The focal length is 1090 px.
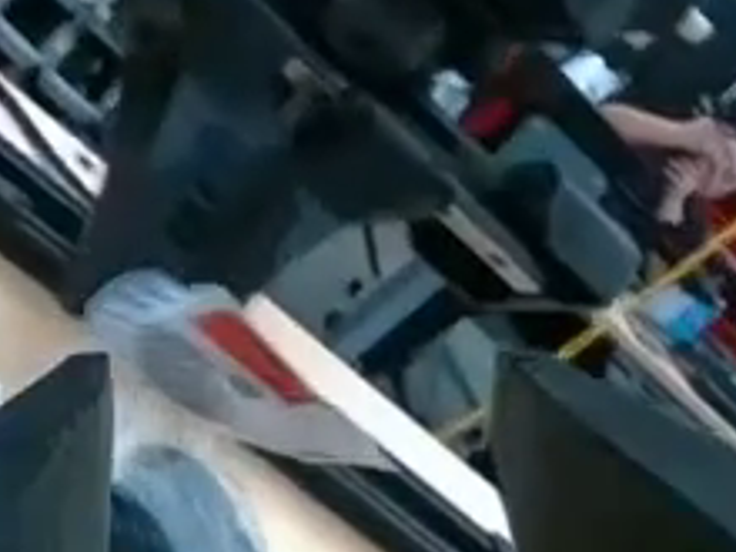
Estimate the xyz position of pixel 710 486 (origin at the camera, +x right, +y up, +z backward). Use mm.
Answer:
(23, -14, -80)

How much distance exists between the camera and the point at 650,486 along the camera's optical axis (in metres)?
0.081

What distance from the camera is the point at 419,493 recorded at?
27.92 inches

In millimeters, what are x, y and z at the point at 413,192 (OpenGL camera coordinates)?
(9, 19, -241)

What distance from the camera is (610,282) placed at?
0.267m

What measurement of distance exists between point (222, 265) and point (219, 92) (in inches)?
1.48

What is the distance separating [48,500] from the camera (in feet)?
0.247

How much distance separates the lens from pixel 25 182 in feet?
1.882

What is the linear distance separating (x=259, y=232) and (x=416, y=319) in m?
2.562

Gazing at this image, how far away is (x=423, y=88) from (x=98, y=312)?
0.090m

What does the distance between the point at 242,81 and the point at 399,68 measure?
0.036 metres

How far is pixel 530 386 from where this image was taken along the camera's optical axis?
10.1 cm

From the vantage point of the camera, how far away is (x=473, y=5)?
0.783 feet

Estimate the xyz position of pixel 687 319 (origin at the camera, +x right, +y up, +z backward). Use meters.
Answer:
(0.728, -0.096, -2.688)

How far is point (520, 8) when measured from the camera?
22.4 centimetres

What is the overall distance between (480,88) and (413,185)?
29 millimetres

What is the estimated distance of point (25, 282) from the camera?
55.0cm
